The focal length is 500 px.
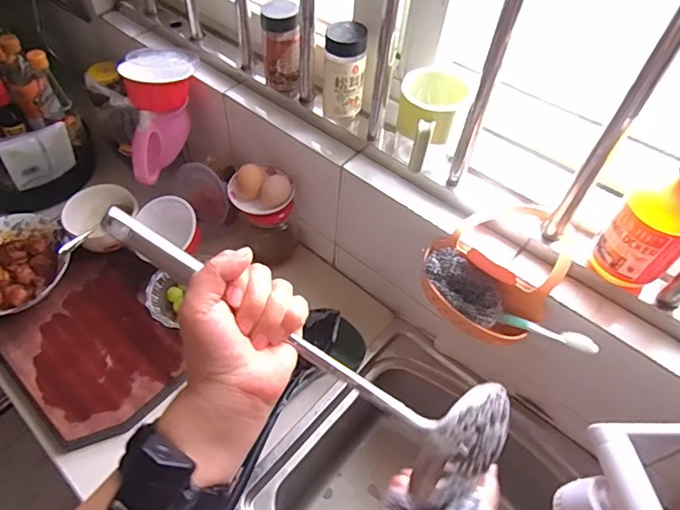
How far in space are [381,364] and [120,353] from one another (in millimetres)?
405

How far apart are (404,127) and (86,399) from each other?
0.578 metres

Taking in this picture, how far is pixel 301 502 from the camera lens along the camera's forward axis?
806mm

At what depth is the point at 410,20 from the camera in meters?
0.637

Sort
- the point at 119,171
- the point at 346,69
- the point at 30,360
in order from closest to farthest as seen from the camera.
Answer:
the point at 346,69, the point at 30,360, the point at 119,171

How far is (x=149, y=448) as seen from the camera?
0.894 ft

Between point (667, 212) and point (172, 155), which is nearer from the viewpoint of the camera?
point (667, 212)

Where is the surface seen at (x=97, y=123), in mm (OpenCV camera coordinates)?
(-477, -258, 930)

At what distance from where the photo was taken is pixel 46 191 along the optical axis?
998 millimetres

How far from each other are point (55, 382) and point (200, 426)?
1.698ft

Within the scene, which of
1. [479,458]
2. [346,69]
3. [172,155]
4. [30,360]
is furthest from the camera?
[172,155]

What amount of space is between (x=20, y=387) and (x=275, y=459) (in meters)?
0.402

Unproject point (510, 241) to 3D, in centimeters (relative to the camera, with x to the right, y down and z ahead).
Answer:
(20.2, -1.7, 61.9)

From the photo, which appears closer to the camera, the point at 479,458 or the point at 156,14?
the point at 479,458

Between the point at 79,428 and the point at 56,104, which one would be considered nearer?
the point at 79,428

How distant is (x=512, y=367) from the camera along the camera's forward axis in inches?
28.93

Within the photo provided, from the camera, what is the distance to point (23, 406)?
711 millimetres

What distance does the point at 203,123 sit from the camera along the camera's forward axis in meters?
0.844

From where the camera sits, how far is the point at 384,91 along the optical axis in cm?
63.8

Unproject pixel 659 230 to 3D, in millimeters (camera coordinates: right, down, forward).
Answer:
(291, -23, 486)

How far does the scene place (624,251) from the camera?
0.526m

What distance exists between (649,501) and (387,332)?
0.438 m

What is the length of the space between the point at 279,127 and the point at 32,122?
0.512 meters
